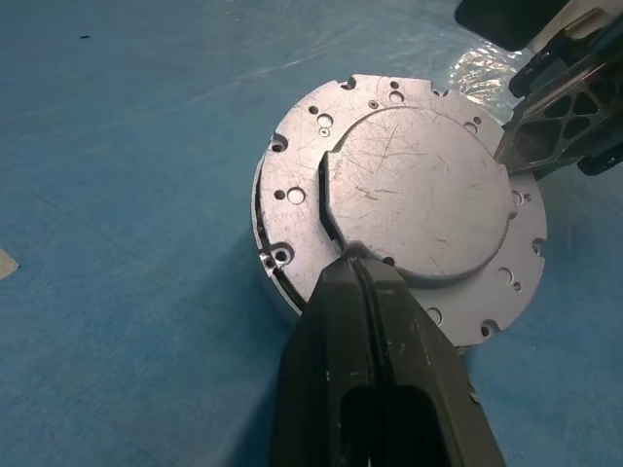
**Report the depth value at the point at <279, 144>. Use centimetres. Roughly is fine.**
~11 cm

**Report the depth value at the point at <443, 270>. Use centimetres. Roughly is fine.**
~10 cm

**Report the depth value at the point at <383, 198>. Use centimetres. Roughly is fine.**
~11 cm

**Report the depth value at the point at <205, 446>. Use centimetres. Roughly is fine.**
~10 cm

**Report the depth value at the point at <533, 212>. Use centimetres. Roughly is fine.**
~12 cm

